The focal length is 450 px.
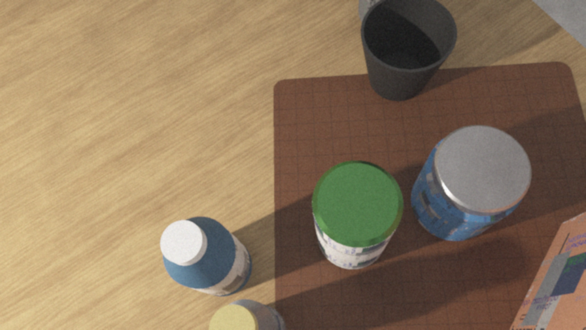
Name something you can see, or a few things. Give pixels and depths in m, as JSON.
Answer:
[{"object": "can", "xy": [356, 213], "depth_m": 0.321}, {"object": "jar", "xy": [470, 183], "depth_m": 0.341}, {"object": "bottle", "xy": [205, 256], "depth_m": 0.329}, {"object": "cup", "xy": [405, 45], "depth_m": 0.489}]

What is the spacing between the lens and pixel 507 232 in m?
0.43

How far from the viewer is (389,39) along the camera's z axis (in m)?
0.48

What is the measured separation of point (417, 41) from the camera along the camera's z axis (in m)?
0.48

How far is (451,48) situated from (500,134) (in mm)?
103

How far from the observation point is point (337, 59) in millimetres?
509

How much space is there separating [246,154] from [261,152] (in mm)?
15

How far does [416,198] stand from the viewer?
413mm

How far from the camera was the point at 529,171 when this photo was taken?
34.0 cm

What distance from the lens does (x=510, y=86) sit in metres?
0.48

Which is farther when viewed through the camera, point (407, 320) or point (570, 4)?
point (570, 4)

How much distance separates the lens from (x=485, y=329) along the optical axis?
39.8 centimetres

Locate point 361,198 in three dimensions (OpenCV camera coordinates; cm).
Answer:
(4.9, 2.4, 32.4)

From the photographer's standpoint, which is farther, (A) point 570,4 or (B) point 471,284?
(A) point 570,4

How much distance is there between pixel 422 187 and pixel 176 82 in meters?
0.30

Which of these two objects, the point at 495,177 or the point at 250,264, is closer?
the point at 495,177

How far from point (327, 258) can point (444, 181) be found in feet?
0.46

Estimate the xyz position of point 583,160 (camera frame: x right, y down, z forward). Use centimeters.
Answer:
(28.7, -0.5, 44.4)
